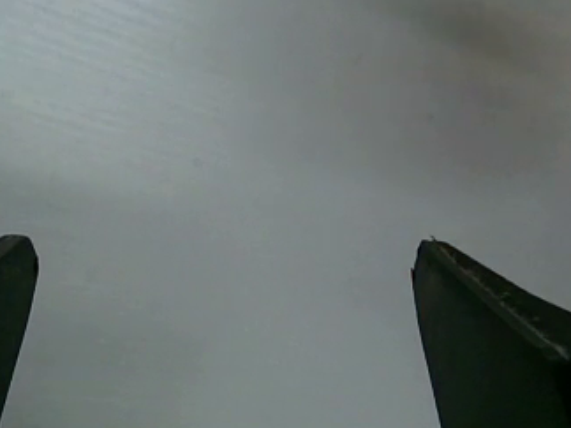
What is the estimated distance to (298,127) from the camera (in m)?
0.331

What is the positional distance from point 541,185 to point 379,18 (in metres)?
0.147

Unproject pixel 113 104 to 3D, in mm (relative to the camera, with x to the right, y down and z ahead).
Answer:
(-73, -46, 288)

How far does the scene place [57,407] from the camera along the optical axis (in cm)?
29.5

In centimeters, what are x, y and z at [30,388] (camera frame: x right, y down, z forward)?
(-10.7, 7.3, 28.8)

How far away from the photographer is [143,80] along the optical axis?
0.293m

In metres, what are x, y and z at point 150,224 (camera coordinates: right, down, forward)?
(-0.060, 0.004, 0.303)

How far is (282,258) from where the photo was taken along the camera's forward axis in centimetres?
33.7

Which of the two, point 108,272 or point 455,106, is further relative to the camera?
point 455,106

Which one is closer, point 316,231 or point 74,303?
point 74,303

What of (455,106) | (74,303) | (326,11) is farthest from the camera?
(455,106)

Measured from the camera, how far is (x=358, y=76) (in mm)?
344

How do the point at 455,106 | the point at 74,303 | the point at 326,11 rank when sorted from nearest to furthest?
1. the point at 74,303
2. the point at 326,11
3. the point at 455,106

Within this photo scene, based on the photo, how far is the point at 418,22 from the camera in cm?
35.7

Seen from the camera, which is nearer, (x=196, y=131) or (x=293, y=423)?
(x=196, y=131)

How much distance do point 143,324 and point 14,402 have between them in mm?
62

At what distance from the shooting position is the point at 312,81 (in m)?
0.332

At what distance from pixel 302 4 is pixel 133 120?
99 mm

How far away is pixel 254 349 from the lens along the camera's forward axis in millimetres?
336

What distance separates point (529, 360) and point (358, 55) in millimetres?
269

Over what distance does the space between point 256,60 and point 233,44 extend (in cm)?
1.3

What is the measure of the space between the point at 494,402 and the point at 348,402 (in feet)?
0.890

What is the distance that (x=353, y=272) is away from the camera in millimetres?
357
